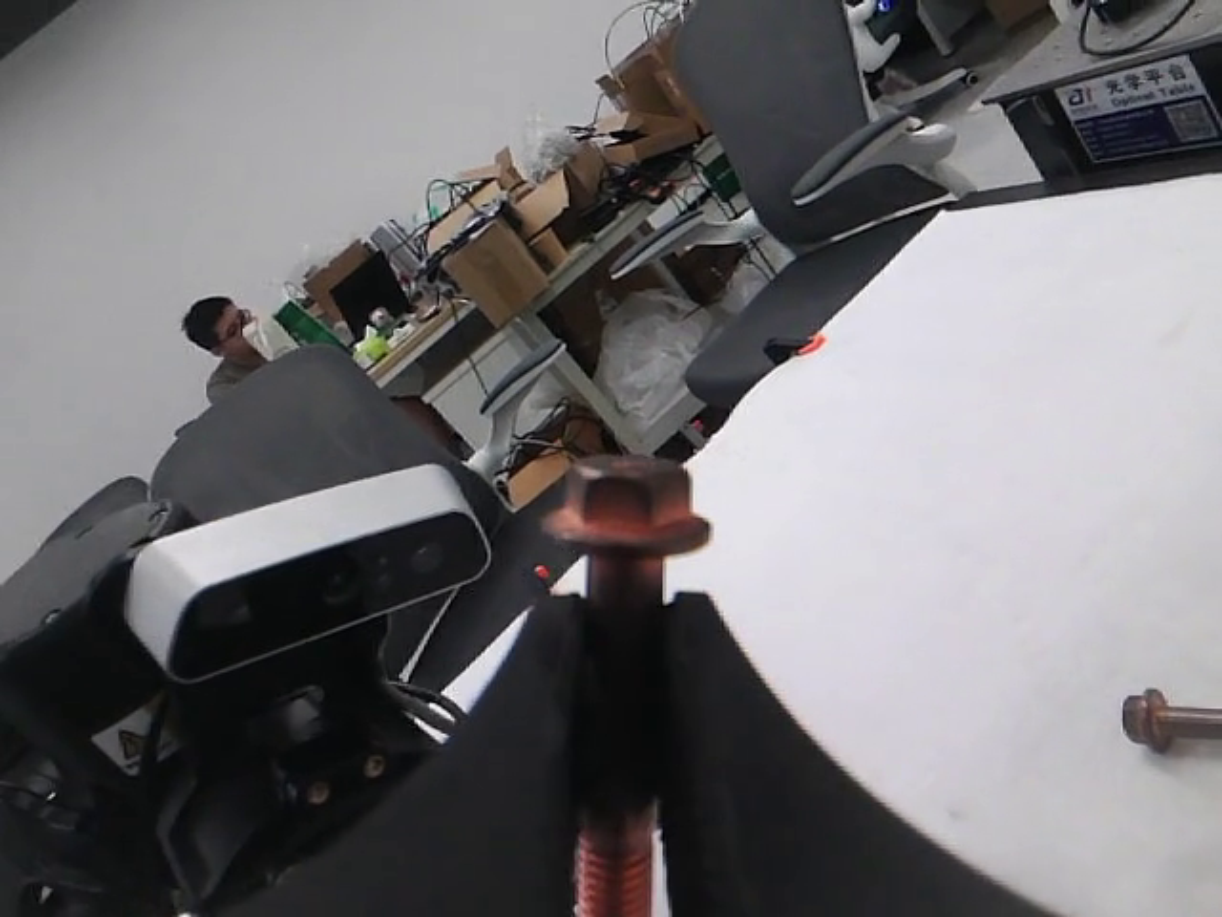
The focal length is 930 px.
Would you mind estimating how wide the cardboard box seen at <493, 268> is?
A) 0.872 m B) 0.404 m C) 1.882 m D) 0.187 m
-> D
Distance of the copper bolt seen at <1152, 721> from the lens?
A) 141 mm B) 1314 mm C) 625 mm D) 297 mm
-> D
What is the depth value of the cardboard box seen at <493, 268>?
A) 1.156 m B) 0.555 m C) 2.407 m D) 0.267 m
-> C
